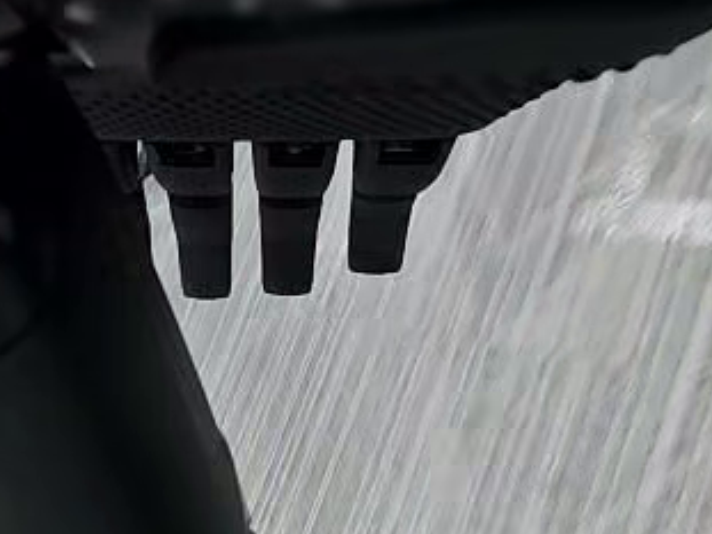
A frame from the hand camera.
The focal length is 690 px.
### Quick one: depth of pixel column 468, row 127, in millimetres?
approx. 90mm

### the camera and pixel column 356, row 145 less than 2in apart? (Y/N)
N

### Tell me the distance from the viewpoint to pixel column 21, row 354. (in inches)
approx. 1.8in

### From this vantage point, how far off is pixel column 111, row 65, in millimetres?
approx. 56mm

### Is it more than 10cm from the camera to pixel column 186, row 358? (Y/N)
N

